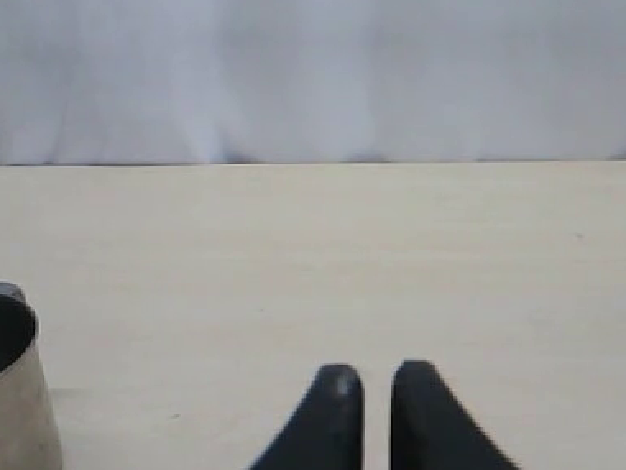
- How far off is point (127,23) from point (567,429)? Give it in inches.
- ~18.0 inches.
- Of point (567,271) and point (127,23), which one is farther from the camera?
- Point (127,23).
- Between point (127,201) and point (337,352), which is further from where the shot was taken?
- Point (127,201).
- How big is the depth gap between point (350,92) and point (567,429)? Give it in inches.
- ~10.8 inches.
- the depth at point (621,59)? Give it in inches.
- ~26.1 inches.
